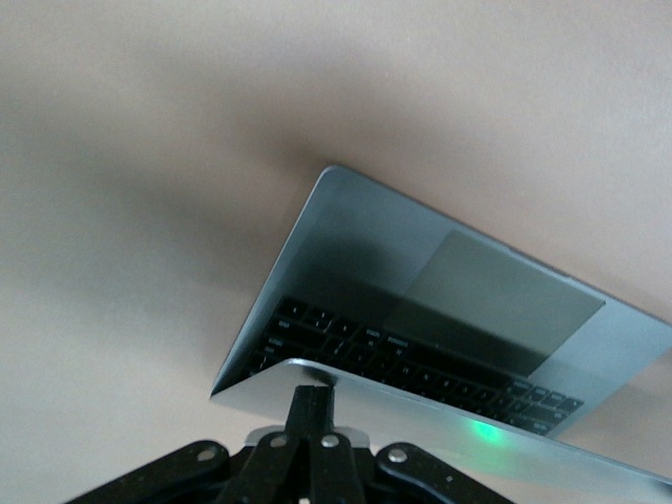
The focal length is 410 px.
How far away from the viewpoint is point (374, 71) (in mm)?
199

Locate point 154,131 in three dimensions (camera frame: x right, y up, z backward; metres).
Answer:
(-0.095, 0.064, -0.208)

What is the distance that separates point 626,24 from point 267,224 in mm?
207

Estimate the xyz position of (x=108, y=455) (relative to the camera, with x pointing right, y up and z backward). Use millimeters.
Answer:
(-201, -173, -351)

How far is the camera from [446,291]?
0.270 metres

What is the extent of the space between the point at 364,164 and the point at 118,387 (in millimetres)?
251

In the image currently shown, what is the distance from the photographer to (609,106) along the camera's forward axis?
214 millimetres

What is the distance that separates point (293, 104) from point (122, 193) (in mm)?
108

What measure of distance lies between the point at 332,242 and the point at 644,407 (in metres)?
0.329

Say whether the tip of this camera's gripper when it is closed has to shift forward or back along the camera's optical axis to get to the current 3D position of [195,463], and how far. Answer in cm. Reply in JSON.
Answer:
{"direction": "back", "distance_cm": 5.9}

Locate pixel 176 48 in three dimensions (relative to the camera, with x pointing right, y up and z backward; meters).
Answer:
(-0.076, 0.097, -0.188)

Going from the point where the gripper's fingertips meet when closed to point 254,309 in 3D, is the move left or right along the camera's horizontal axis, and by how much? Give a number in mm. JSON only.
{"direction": "left", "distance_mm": 46}

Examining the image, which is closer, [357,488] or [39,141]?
[357,488]

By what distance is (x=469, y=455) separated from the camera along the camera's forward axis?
0.248 metres

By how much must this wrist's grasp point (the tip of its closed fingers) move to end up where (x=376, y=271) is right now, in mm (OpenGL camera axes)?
(34, 53, -93)

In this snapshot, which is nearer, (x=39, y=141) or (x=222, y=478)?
(x=222, y=478)

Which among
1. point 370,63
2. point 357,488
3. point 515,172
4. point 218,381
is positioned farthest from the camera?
point 218,381

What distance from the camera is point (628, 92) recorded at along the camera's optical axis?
0.210m

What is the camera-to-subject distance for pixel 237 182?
0.225 meters

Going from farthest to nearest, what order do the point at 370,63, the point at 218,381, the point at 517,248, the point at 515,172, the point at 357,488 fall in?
the point at 218,381 > the point at 517,248 > the point at 515,172 > the point at 370,63 > the point at 357,488

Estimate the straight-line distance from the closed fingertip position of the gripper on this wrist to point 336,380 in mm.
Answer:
15

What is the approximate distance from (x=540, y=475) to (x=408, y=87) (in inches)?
9.94

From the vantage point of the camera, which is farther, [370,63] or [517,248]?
[517,248]

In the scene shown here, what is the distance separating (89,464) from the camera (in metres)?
0.357

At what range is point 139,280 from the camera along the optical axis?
10.08 inches

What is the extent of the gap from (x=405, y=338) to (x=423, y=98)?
0.163 m

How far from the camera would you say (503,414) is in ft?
1.136
